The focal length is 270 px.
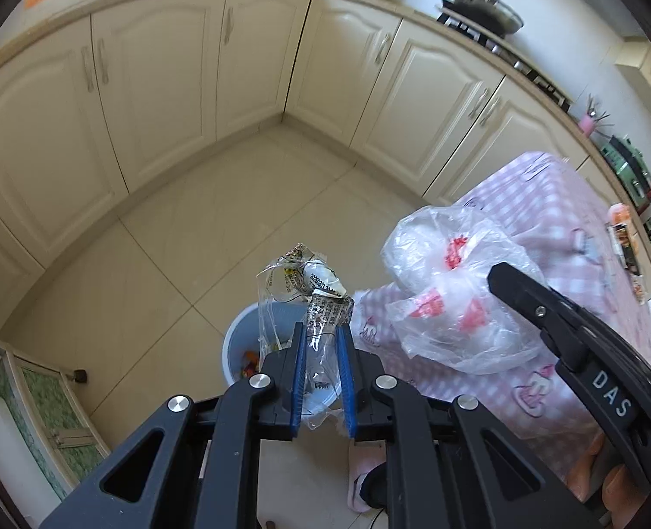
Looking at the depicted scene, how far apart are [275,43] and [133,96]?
0.611 m

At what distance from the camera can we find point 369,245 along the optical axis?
1015mm

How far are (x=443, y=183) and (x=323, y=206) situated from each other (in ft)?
1.709

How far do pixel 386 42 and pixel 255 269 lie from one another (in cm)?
96.7

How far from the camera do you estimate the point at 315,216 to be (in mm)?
1017

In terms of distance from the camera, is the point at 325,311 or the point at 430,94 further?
the point at 430,94

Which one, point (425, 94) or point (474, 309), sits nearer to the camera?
point (474, 309)

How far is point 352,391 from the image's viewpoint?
7.7 cm

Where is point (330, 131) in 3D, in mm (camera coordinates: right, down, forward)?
(28, -638, 1167)

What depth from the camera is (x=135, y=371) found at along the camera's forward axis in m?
0.571

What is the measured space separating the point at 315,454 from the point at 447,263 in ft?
2.307

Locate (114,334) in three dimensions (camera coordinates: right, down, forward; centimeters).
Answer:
(-63.5, 21.1, 59.6)

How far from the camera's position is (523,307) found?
10.1 cm

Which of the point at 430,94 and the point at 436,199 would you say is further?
the point at 436,199

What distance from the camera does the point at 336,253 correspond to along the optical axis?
3.141ft

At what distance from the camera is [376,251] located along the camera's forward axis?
1.010 metres

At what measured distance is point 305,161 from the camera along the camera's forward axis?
116.8 cm
